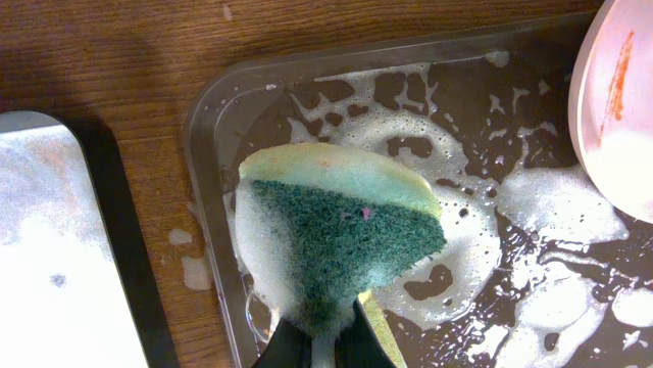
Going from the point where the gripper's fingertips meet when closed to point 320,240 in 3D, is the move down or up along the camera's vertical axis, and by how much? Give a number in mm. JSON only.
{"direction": "up", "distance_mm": 22}

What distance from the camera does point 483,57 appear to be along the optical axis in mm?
202

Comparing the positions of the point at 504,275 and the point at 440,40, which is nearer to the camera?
the point at 440,40

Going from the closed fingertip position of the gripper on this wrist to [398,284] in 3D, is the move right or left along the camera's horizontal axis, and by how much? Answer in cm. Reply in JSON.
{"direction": "right", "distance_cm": 5.2}

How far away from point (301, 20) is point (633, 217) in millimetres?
261

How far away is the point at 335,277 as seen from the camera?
7.0 centimetres

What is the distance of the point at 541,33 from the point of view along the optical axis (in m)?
0.196

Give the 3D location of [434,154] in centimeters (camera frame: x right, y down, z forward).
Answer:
(6.9, -1.9, 21.5)

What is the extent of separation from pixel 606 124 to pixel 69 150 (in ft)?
1.100

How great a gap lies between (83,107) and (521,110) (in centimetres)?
27.9

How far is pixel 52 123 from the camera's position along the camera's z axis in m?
0.198

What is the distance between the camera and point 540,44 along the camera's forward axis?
0.656ft

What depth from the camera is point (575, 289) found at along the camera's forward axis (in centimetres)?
24.0

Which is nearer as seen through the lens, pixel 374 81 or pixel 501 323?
pixel 374 81

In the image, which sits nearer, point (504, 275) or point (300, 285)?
point (300, 285)

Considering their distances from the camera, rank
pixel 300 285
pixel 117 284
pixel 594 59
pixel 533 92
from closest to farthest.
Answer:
pixel 300 285, pixel 594 59, pixel 533 92, pixel 117 284

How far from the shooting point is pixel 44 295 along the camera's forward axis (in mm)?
231

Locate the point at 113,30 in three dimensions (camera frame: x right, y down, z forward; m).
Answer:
(-0.130, -0.094, 0.199)

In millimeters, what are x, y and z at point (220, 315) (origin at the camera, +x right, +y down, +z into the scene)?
(-78, 96, 242)

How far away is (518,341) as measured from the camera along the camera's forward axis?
24.9cm

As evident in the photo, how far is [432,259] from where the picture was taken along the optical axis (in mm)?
229

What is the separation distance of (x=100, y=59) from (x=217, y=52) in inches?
2.87

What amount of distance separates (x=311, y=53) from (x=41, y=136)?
0.583ft

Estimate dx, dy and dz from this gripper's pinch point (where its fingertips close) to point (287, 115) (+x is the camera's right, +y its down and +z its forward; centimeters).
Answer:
(-2.4, -7.7, 11.4)

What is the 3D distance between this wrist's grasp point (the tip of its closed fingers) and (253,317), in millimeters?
166

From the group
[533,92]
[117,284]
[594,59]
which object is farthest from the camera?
[117,284]

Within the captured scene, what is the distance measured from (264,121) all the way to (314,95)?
0.116ft
